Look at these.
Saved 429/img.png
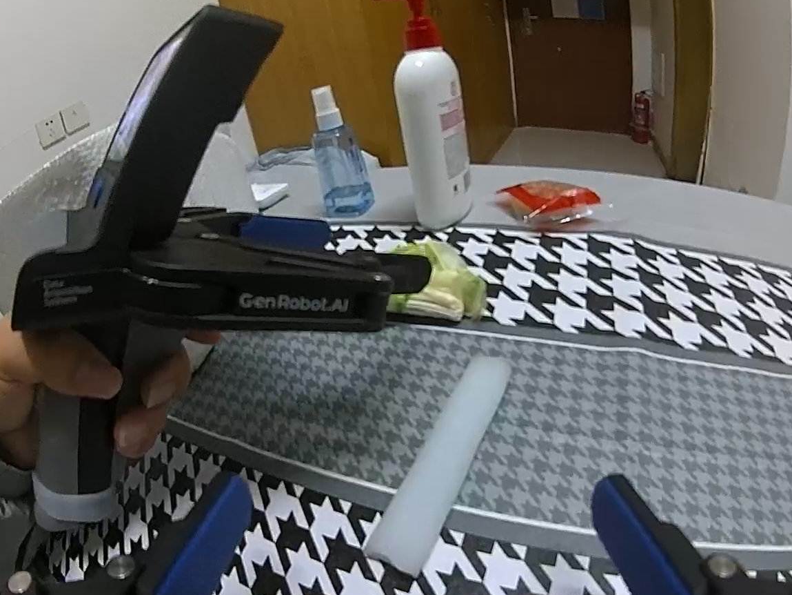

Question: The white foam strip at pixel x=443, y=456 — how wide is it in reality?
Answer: 2.3 centimetres

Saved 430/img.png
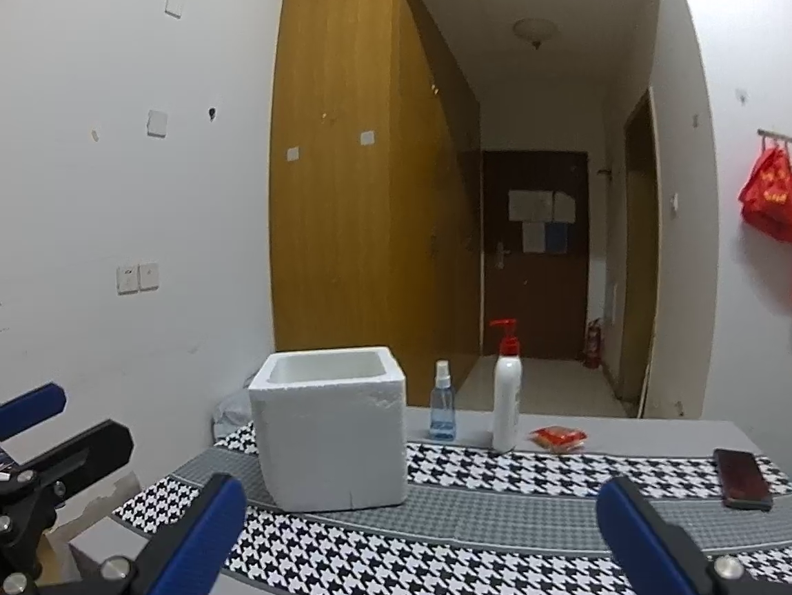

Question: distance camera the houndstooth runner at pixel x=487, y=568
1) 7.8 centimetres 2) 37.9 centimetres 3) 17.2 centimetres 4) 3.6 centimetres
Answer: 2

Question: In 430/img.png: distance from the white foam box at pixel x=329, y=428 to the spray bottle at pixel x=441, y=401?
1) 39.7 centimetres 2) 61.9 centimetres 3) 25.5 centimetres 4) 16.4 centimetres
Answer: 3

